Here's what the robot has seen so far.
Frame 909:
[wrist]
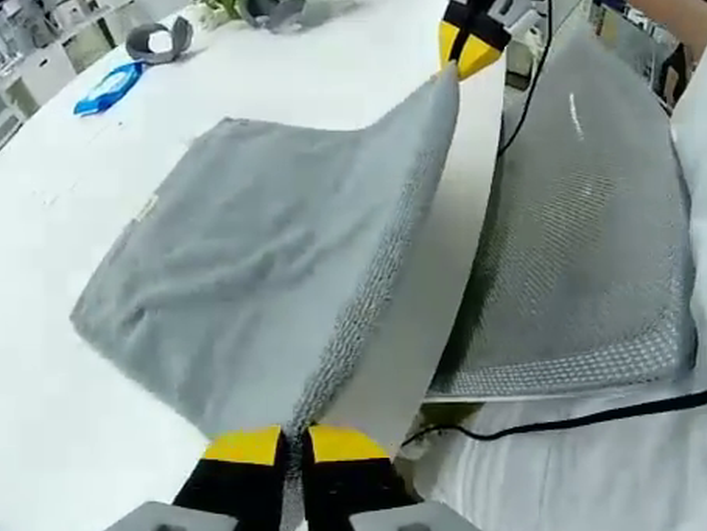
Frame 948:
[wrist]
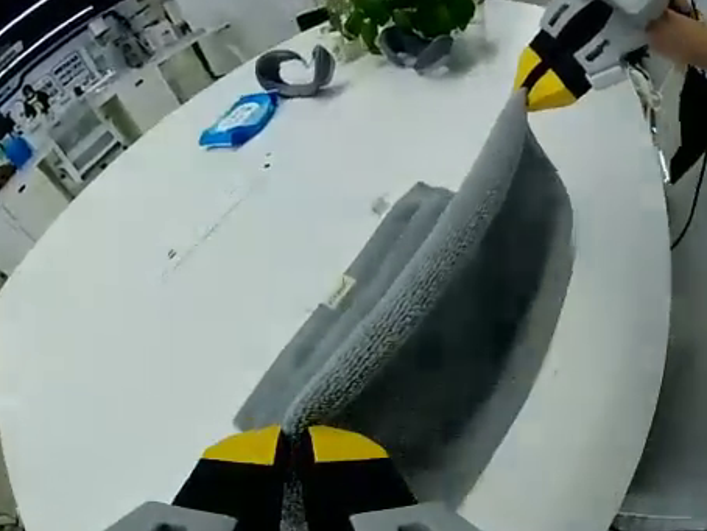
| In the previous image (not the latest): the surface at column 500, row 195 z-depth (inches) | 13.6 |
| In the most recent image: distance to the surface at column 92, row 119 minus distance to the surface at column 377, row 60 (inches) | 38.8 |
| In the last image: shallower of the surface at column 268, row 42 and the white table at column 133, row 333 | white table at column 133, row 333 |
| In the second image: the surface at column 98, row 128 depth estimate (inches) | 68.4 |
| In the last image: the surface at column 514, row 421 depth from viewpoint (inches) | 8.7 |
